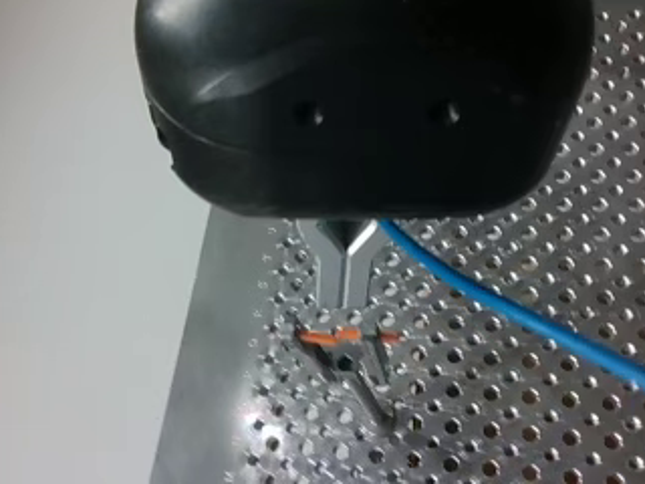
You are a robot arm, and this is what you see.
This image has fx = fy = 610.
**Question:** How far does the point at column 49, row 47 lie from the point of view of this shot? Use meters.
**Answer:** 1.511

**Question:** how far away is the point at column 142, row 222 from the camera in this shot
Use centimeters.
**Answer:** 117.7

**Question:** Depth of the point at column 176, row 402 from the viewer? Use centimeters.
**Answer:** 37.5

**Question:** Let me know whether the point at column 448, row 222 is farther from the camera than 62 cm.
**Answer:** no

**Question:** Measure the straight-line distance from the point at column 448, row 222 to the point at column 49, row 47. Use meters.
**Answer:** 1.430

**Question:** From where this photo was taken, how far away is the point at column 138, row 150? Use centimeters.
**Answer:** 131.7

